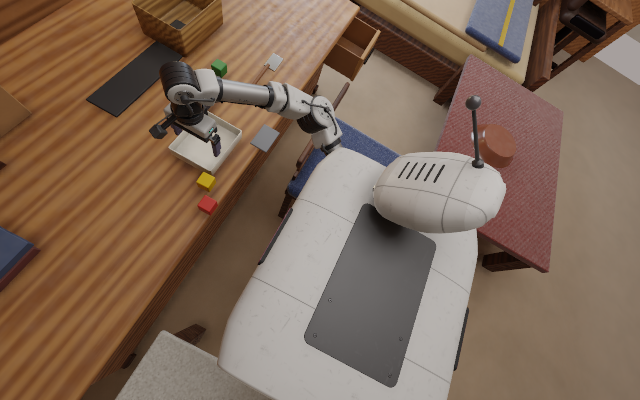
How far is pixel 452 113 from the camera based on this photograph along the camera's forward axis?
6.435 feet

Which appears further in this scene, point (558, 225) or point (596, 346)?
point (558, 225)

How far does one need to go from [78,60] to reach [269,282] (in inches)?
50.40

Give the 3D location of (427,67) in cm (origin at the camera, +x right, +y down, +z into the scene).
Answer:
(98.4, -121.3, 249.4)

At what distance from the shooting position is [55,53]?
1.080 m

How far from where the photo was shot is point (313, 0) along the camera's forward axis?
1.563 meters

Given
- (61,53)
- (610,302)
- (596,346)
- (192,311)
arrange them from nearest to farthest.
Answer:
1. (61,53)
2. (192,311)
3. (596,346)
4. (610,302)

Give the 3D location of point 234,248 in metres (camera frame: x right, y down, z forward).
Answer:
(-0.536, 0.304, 1.709)

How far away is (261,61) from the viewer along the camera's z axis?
1322mm

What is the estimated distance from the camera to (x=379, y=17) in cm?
238.9

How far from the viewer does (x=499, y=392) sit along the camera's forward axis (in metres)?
1.823

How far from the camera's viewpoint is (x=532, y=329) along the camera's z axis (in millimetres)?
2046

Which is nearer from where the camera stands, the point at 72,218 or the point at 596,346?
the point at 72,218

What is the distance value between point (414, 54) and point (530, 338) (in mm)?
2476

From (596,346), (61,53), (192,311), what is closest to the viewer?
(61,53)

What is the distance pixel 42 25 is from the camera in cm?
110.5

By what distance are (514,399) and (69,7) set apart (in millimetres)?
3283

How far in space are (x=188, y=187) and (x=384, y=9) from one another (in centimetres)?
225.0

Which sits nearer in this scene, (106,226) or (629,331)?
(106,226)

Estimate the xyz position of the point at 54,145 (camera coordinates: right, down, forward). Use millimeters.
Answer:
(-942, -193, 967)

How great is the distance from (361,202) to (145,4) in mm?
1296

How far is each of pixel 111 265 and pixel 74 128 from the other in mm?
539

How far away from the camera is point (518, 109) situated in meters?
2.168
